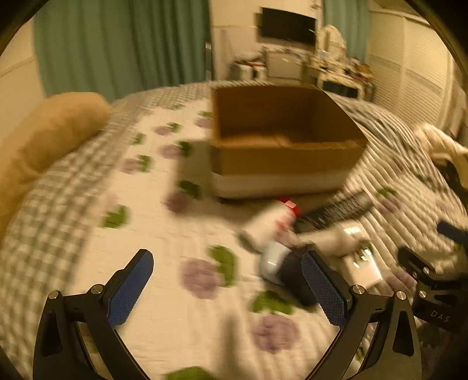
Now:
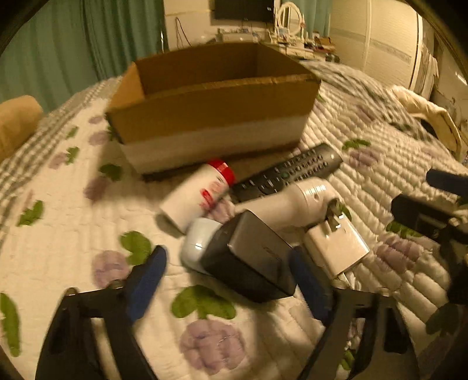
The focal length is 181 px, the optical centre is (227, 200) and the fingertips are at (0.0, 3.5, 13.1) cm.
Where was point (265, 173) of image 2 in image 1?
[317, 211]
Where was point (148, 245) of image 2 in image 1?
[232, 258]
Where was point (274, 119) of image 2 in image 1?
[330, 172]
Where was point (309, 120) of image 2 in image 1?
[353, 168]
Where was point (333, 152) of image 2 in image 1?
[367, 198]
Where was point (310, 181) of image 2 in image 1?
[350, 223]
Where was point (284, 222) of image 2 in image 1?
[330, 252]
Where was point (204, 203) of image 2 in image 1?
[277, 231]
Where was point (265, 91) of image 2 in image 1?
[331, 153]
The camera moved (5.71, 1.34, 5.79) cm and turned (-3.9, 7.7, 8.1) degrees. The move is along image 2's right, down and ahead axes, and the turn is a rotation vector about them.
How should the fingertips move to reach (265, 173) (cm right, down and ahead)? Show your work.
In image 1: (317, 211)
Lens distortion: too large to triangulate
Depth ≈ 19.7 cm
Right of the camera ≈ 4.3 cm
Down from the camera ≈ -3.0 cm
From the fingertips = (right, down, depth) - fingertips = (4.3, -3.0, 19.7) - (0.0, 3.5, 13.1) = (4.3, -6.5, 6.6) cm
If I closed now, would that point be between the fingertips? no
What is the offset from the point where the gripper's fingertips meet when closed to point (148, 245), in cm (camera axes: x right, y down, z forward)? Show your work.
In image 1: (232, 258)
Lens distortion: too large to triangulate
Depth ≈ 14.4 cm
Right of the camera ≈ -6.9 cm
Down from the camera ≈ 4.0 cm
From the fingertips = (right, down, depth) - fingertips = (-6.9, 4.0, 14.4) - (0.0, 3.5, 13.1) = (-6.9, 0.5, 1.3) cm
If I closed now, would that point be between the fingertips? no
